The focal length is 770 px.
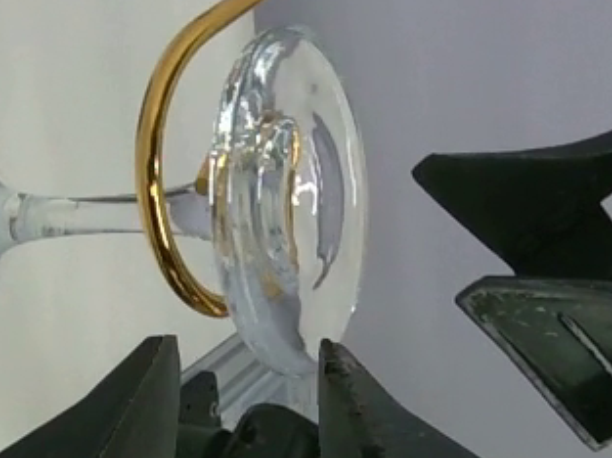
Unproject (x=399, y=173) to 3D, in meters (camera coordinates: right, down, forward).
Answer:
(0.095, -0.057, 0.802)

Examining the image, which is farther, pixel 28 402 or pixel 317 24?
pixel 317 24

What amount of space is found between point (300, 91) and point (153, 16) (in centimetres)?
46.9

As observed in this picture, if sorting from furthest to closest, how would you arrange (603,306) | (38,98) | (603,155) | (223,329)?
(223,329) → (38,98) → (603,155) → (603,306)

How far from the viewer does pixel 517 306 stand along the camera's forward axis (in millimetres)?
269

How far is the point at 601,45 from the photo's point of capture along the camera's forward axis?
697mm

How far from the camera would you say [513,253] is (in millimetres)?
367

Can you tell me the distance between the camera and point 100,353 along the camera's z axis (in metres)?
0.551

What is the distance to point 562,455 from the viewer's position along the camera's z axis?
81.3 centimetres

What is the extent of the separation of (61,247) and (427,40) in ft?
1.393

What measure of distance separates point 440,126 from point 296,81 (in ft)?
2.082

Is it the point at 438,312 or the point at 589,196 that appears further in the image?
the point at 438,312

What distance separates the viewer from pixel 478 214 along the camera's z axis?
35.7 cm

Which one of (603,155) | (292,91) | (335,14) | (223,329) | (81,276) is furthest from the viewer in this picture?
(335,14)

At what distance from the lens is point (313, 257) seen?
0.165 metres

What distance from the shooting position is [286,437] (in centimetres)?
54.4

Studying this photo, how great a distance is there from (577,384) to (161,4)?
0.449 metres

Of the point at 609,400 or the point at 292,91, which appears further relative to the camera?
the point at 609,400

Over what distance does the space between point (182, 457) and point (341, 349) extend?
1.513 feet

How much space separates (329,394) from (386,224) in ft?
2.332

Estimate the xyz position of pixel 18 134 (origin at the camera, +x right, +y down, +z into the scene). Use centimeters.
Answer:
(-18.0, -5.9, 46.7)

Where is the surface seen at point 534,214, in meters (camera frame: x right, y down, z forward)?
(0.103, -0.006, 0.359)

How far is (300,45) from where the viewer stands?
15.7cm
